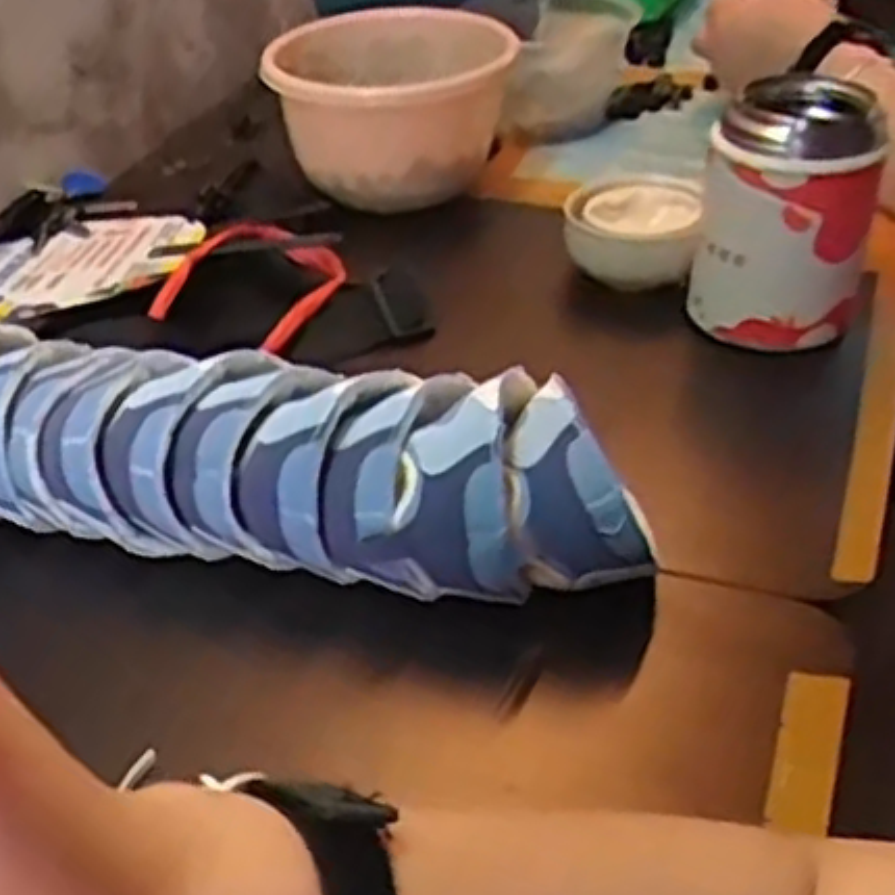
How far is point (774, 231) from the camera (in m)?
0.672
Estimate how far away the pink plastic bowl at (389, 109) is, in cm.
91.8
